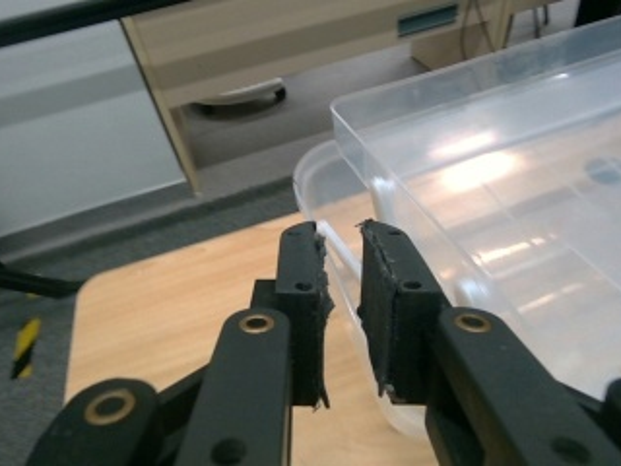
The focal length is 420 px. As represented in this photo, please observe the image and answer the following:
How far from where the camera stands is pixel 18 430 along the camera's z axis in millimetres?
950

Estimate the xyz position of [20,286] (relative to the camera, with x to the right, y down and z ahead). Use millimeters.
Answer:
(-809, 149, 1142)

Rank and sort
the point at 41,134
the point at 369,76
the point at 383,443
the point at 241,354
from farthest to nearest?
the point at 369,76
the point at 41,134
the point at 383,443
the point at 241,354

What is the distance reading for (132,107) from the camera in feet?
4.012

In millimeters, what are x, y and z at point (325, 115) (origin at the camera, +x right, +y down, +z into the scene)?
(59, -486, 1749)

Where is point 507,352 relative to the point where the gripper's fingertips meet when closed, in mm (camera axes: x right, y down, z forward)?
(23, 16, -48)

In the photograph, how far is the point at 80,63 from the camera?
1.110 m

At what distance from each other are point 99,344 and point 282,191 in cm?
112.2

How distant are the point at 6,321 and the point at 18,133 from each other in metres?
0.544

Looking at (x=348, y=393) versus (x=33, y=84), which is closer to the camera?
(x=348, y=393)

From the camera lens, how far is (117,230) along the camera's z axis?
4.645 feet

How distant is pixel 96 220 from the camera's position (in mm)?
1405

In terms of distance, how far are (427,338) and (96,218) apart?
1.519m

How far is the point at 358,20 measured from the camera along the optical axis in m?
1.308

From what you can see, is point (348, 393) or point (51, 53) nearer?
point (348, 393)

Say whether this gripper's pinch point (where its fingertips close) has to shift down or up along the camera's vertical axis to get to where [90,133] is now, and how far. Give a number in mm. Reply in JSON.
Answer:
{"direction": "up", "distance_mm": 299}

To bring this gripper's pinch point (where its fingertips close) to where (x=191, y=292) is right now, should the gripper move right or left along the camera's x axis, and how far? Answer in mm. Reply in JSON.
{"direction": "left", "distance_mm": 118}

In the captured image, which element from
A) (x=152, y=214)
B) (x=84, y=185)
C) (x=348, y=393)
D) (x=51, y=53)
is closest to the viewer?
(x=348, y=393)

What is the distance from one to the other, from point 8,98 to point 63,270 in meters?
0.529

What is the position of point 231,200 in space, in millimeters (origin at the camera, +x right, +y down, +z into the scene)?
(-272, -110, 1446)

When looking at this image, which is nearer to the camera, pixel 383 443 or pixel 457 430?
pixel 457 430

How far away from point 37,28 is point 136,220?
29.53 inches

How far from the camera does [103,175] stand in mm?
1325

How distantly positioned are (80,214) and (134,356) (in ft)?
3.976

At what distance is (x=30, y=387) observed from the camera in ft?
3.362

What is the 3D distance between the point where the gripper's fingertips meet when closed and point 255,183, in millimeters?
1400

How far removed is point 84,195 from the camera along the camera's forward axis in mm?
1346
